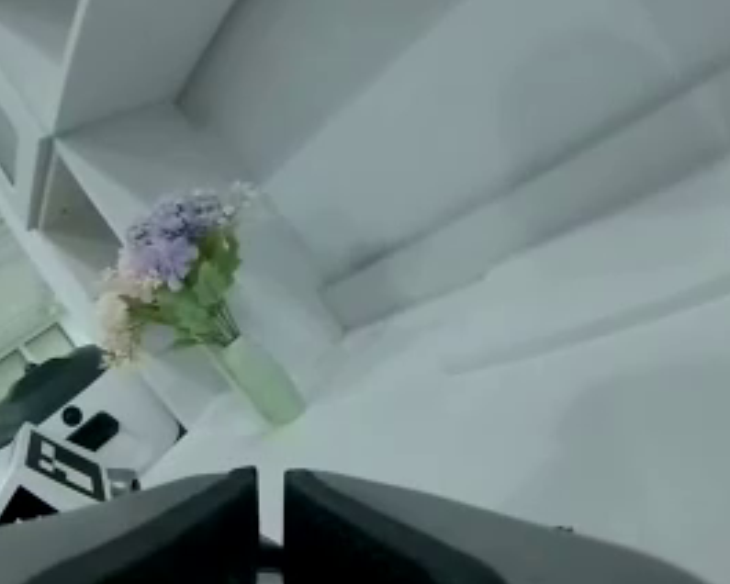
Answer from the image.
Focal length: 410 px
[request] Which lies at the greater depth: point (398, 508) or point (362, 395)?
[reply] point (362, 395)
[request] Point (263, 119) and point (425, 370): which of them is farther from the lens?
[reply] point (263, 119)
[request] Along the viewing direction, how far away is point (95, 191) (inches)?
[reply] around 19.1 inches
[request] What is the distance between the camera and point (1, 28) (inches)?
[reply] around 16.6 inches
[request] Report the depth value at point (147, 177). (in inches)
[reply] around 21.5 inches
